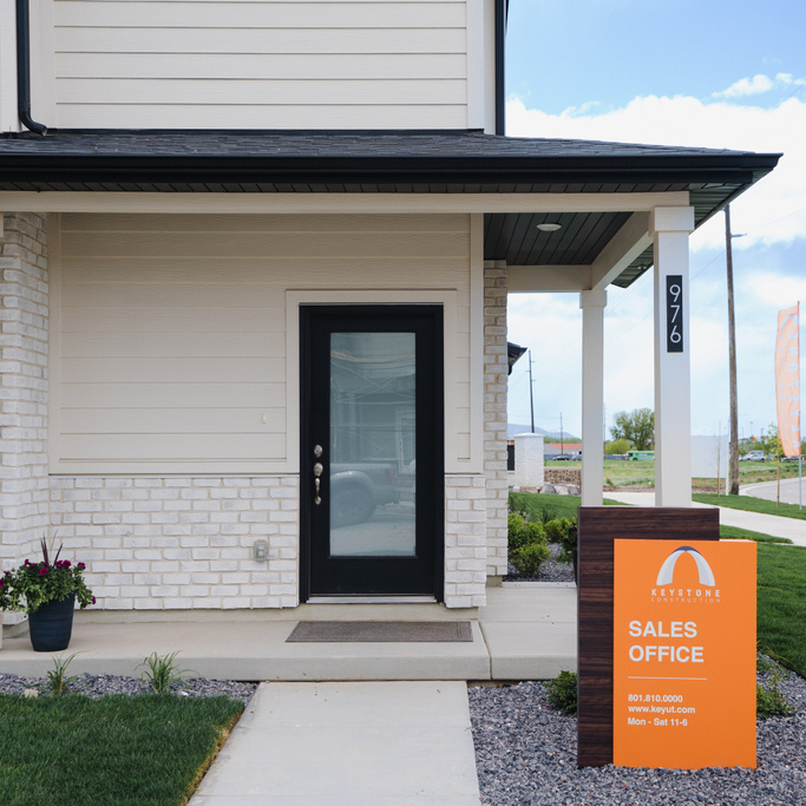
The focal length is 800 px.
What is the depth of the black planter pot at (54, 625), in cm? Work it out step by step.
Edges: (51, 600), (51, 651)
True size ≈ 31.5 cm
Size in the image = 651 − 600 = 51 px
Distance = focal length × true size ÷ size in the image = 800 × 31.5 ÷ 51 = 494.1 cm
